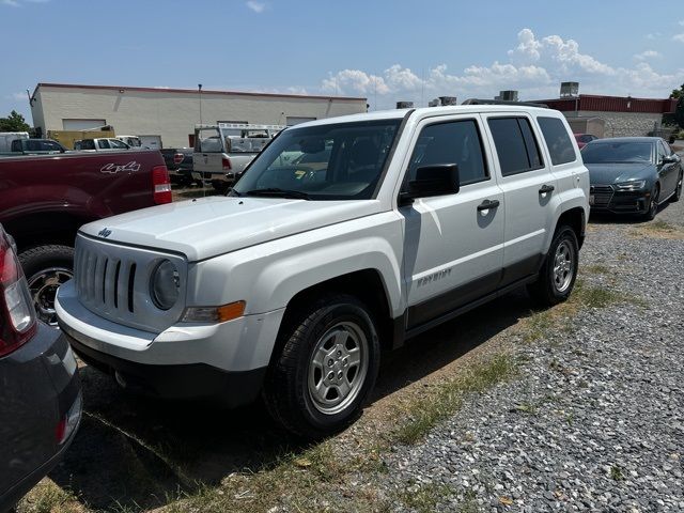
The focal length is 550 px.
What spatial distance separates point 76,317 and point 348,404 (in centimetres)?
168

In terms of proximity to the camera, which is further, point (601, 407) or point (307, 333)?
point (601, 407)

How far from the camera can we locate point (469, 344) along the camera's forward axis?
4812 mm

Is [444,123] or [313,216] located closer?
[313,216]

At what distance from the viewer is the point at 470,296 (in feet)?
14.2

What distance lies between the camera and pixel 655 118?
1988 inches

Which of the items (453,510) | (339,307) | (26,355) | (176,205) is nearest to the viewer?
(26,355)

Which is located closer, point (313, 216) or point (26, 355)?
point (26, 355)

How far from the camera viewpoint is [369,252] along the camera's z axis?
3.29 meters

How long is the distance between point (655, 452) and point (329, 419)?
1.84m

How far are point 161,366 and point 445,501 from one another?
1537 millimetres

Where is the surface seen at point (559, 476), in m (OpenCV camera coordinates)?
(1.15, 1.16, 2.89)

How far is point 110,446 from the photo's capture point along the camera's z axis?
3.30 m

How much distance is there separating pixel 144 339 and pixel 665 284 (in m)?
5.99

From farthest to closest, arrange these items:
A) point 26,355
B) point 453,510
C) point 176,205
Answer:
point 176,205
point 453,510
point 26,355

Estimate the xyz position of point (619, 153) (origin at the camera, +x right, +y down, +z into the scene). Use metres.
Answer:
(6.20, -2.31, 12.27)

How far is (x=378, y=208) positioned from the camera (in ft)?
11.4

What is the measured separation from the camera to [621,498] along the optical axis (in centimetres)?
270

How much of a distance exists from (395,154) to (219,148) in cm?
1448

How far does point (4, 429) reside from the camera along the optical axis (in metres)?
1.86

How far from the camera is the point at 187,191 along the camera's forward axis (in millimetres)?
18281

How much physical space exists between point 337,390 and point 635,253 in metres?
6.55

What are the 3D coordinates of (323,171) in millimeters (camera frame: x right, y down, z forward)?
(-135, -615, 3969)
